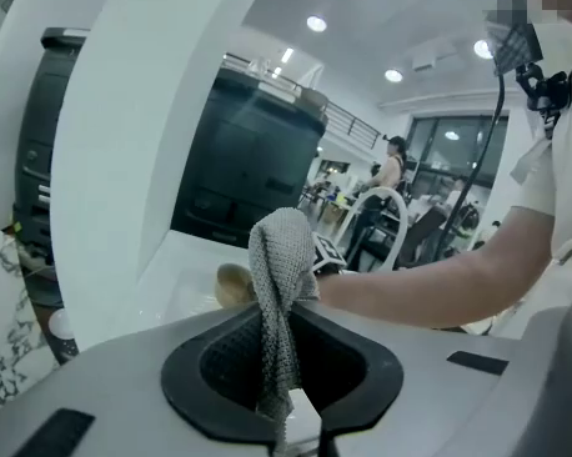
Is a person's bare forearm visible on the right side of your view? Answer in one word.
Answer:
Yes
What's the as-the-crow-flies distance from pixel 291,53 to the grey knitted cloth at 277,272? A rough figure will do. Spell it out.
Answer:
six hundred one centimetres
How far is it from pixel 175,197 over to pixel 361,53? A rough figure will do. Spell it out.
Answer:
five hundred sixty-three centimetres
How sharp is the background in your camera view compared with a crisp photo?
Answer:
The background looks soft and somewhat blurry, with wide-angle distortion.
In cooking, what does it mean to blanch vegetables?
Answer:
Briefly boiling them, then cooling them in ice water
How far away from the viewer does pixel 355,150 sit? A rough figure will do. Spell it out.
Answer:
five hundred sixty-seven centimetres
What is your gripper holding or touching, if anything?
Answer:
It is holding a grey knitted, textured fabric item between its black jaws.
